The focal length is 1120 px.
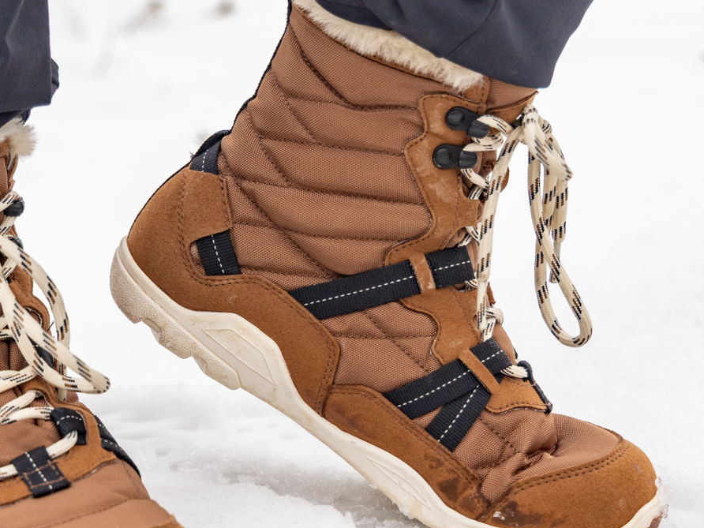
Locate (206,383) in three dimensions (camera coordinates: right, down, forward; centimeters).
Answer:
(-21, 17, 161)

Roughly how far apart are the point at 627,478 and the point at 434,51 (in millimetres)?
448

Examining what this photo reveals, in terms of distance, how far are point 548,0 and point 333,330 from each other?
1.23ft

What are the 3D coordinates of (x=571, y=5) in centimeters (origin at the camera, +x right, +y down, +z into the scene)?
(20, -24, 109)

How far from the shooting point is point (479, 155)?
3.77 feet

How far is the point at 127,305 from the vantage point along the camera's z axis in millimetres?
1274

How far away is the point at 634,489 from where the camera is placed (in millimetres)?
1117

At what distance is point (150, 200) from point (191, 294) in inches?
5.5

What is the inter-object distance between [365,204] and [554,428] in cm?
30

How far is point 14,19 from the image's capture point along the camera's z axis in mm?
984

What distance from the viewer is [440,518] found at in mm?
1127

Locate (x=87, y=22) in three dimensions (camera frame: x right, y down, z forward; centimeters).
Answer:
(-71, -65, 300)

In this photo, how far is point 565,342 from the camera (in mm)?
1309

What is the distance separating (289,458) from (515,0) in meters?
0.60

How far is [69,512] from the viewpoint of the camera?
3.00 ft

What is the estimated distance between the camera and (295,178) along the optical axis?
1171 mm

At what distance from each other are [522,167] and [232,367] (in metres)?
1.53

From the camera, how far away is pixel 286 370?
3.87ft
